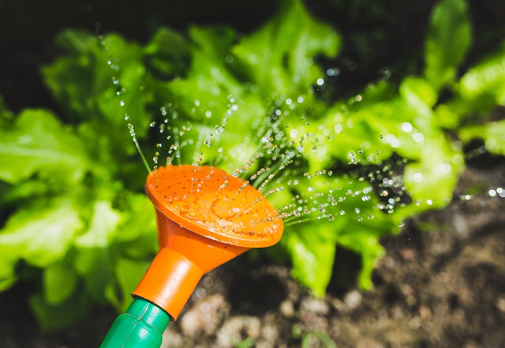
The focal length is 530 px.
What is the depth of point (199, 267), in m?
0.333
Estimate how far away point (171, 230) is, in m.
0.325
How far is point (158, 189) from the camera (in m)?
0.320
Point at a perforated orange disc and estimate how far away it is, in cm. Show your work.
Location: (214, 205)
Edge pixels: (147, 178), (281, 233)
Apparent size = √((281 - 147)² + (233 - 178)²) = 145 px
Real size ≈ 8.8 cm
Distance = focal length × real size / apparent size = 530 × 8.8 / 145 = 32.2 cm
